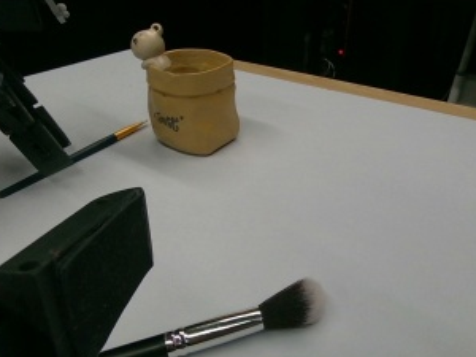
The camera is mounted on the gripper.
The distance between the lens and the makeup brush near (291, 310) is 17 centimetres.
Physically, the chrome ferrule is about 4 centimetres in length.
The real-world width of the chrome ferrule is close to 1 centimetre.
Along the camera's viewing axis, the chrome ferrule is 16 centimetres out.
